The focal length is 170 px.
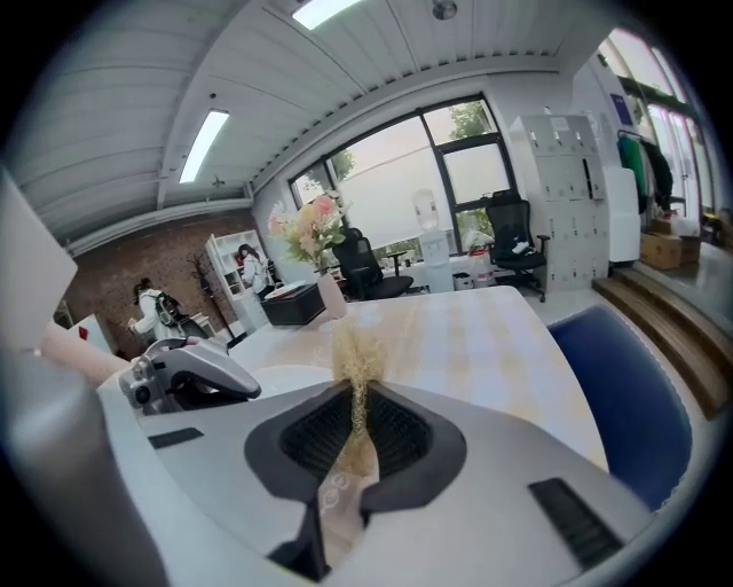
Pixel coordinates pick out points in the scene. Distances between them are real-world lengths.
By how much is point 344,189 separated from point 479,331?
9.667ft

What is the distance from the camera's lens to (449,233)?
2119 mm

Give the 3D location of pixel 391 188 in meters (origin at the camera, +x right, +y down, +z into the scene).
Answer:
(0.417, -1.549, 2.231)

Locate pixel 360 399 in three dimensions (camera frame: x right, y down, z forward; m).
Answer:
(-0.001, 0.064, 0.098)

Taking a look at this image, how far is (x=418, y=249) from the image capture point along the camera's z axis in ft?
7.89

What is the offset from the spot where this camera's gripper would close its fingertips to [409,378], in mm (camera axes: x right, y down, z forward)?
(70, 57, 107)

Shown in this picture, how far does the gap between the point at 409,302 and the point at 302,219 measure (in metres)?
0.31

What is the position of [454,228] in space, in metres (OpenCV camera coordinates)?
(1.228, -0.903, 2.062)

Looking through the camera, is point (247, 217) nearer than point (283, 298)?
No

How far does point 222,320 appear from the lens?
2.45 metres

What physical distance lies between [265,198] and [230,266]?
1473mm

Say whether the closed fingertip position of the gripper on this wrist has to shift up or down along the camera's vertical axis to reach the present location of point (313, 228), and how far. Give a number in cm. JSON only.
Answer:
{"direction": "up", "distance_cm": 19.3}

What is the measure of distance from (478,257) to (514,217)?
1.947 feet

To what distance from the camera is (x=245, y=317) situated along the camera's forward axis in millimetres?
2533

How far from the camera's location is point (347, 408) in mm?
96

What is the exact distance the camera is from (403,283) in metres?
1.62

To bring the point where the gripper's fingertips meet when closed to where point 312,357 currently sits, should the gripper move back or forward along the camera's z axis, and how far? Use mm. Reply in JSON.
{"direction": "forward", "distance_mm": 226}

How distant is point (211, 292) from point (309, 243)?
10.222 ft

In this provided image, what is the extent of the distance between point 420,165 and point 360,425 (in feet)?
8.89

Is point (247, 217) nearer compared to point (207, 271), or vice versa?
point (207, 271)

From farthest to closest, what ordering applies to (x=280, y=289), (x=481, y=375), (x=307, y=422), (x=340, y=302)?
(x=280, y=289), (x=340, y=302), (x=481, y=375), (x=307, y=422)

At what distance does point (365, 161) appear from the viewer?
86.85 inches

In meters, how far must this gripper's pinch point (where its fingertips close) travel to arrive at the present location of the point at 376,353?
0.02

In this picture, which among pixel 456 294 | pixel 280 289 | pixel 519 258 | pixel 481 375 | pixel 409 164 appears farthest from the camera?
pixel 409 164

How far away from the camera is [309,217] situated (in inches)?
11.93

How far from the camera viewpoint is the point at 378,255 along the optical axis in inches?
106.64

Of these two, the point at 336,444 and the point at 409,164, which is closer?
the point at 336,444
